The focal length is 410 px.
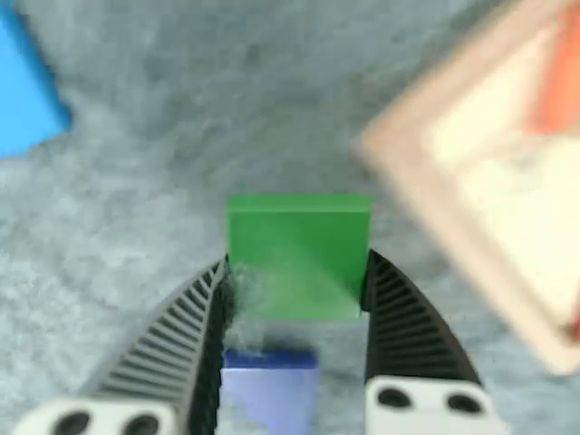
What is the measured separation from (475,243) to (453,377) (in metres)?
0.067

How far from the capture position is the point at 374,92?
0.119 m

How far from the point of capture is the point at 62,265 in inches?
5.57

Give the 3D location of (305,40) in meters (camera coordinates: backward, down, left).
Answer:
(-0.113, -0.049, -0.005)

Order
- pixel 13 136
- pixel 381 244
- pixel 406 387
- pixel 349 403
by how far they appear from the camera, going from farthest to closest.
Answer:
pixel 349 403 → pixel 381 244 → pixel 13 136 → pixel 406 387

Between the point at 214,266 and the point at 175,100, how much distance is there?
0.050 m

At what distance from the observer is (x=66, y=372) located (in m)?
0.159

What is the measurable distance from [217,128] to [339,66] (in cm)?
4.0

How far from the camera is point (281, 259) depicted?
116mm

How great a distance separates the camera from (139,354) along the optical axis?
3.45 inches

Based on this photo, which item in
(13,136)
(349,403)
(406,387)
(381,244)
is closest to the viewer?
(406,387)

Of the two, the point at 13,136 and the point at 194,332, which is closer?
the point at 194,332

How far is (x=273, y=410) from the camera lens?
169 mm

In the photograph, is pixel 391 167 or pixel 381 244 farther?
pixel 381 244

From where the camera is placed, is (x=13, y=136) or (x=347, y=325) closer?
(x=13, y=136)

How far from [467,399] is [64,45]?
5.08 inches

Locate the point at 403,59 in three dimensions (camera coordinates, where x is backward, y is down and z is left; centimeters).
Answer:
(-11.6, -4.5, -3.2)

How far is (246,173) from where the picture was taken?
0.423ft

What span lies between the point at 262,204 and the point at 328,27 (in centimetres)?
5.1

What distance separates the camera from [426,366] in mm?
83

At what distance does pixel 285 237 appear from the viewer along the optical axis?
11.4 cm

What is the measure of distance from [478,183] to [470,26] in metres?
0.046

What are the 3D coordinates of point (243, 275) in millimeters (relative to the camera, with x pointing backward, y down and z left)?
(-116, 16, 13)
